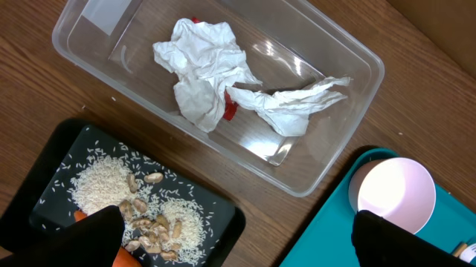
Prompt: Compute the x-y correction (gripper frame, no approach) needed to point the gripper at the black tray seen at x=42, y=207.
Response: left 0.271 m / down 0.163 m

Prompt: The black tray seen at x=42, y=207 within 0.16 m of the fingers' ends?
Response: no

